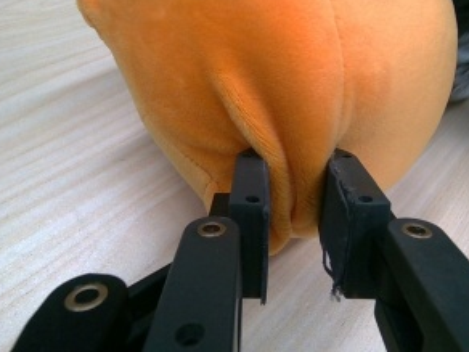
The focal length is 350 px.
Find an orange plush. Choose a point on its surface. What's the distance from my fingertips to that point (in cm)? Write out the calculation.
Where the fingertips would meet: pixel (293, 182), depth ≈ 11.4 cm
Orange plush: pixel (285, 60), depth ≈ 8.1 cm
Ahead = object depth − fingertip depth = 8.1 − 11.4 = -3.3 cm
Right of the fingertips ≈ -0.5 cm
Down from the fingertips ≈ -3.1 cm
Distance = √(ahead² + right² + down²) = √((-3.3)² + (-0.5)² + (-3.1)²) = 4.6 cm
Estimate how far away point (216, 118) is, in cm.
9.3
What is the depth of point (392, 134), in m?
0.110
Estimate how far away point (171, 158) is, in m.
0.116
